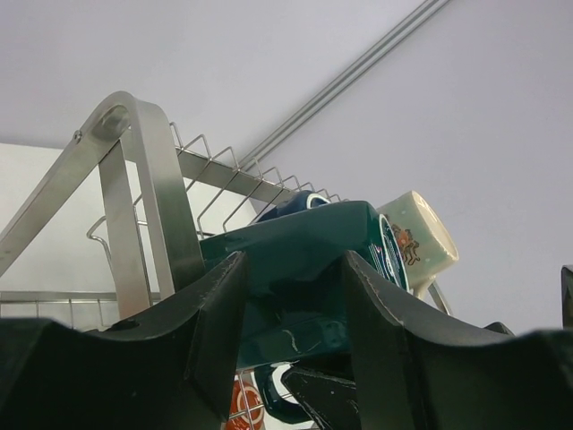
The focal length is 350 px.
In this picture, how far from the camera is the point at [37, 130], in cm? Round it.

roughly 57 centimeters

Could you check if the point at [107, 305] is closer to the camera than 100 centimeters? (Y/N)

Y

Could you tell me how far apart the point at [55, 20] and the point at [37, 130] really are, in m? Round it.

roughly 0.21 meters

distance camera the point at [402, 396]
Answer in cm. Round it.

roughly 7 centimeters

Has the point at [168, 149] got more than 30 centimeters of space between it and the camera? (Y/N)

N

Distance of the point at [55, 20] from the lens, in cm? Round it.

roughly 44 centimeters

